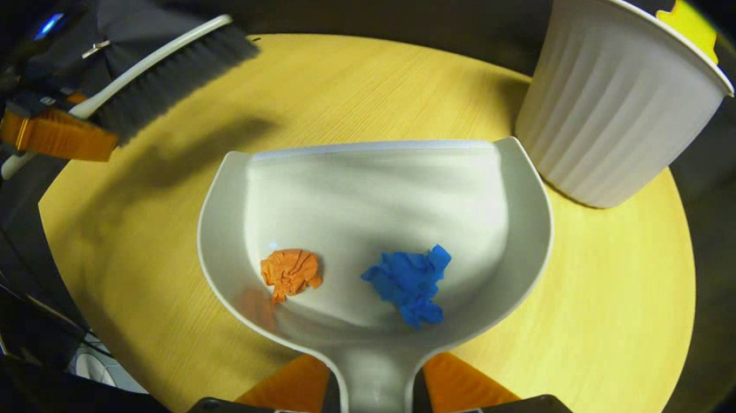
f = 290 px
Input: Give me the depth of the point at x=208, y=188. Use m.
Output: about 0.257 m
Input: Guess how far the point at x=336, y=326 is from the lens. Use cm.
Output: about 14.0 cm
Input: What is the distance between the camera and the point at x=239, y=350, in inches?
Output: about 6.4 in
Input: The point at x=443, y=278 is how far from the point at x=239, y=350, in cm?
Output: about 15.7 cm
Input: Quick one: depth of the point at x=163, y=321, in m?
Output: about 0.172 m
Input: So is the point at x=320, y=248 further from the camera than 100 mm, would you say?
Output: yep
